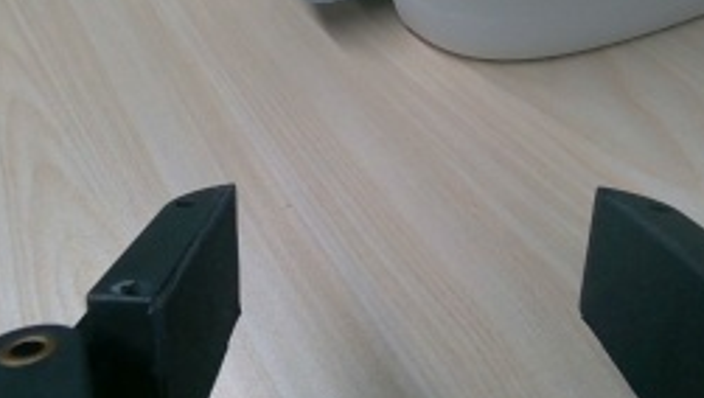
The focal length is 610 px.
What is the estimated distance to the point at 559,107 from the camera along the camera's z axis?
199 mm

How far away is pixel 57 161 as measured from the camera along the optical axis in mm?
222

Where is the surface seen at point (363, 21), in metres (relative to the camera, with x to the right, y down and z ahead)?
(0.004, -0.070, 0.237)

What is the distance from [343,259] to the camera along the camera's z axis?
0.595ft

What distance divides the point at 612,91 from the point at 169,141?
6.03 inches

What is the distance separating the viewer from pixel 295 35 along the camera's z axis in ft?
0.780

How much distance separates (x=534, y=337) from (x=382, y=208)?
58mm

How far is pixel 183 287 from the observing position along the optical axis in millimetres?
74

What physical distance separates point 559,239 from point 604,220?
0.264 ft

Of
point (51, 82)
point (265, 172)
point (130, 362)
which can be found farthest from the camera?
point (51, 82)

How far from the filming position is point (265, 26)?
0.798ft

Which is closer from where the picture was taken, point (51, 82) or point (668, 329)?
point (668, 329)

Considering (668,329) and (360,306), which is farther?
(360,306)

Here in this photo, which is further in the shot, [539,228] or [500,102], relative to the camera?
[500,102]

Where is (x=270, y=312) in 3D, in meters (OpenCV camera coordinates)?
(-0.023, 0.033, 0.176)

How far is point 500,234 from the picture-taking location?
0.582ft

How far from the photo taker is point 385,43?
0.746ft

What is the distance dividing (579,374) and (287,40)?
15.8 centimetres

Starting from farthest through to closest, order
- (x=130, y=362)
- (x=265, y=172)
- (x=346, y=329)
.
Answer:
(x=265, y=172), (x=346, y=329), (x=130, y=362)

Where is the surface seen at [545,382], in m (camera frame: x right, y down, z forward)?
(0.049, 0.046, 0.153)

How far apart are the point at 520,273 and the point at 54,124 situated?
7.10 inches

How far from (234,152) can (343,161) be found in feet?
0.129

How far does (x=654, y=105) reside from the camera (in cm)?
19.3
